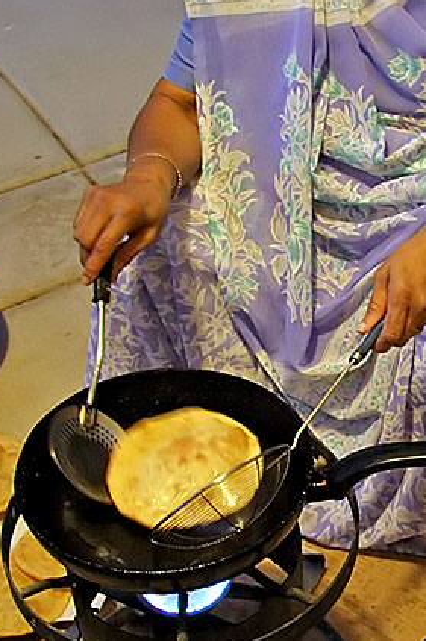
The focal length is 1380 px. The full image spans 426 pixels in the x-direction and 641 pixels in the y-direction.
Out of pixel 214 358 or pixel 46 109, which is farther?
pixel 46 109

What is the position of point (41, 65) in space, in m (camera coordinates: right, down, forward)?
(-0.34, -0.50, 2.74)

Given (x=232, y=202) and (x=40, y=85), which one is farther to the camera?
(x=40, y=85)

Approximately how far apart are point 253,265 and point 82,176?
32.7 inches

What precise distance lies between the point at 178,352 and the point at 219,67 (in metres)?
0.39

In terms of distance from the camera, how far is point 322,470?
132 cm

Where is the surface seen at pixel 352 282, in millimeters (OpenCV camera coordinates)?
(169, -46, 1671)

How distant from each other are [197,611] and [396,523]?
0.43 meters

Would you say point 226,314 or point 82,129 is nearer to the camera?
point 226,314

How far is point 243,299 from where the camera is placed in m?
1.70

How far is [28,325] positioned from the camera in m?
2.18

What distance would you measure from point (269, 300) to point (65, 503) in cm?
47

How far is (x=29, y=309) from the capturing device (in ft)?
7.25

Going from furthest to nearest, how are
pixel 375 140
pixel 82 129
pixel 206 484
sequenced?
1. pixel 82 129
2. pixel 375 140
3. pixel 206 484

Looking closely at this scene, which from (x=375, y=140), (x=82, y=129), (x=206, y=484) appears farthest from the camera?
(x=82, y=129)

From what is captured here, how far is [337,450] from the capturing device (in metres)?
1.80

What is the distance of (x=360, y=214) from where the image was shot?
1.69 meters

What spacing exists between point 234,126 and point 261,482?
54 centimetres

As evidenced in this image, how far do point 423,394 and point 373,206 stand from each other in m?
0.23

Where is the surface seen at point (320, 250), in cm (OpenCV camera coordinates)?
(13, -9, 171)

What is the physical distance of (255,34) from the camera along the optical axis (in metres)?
1.63

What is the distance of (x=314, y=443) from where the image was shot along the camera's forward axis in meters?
1.34

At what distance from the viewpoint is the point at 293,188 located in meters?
1.65
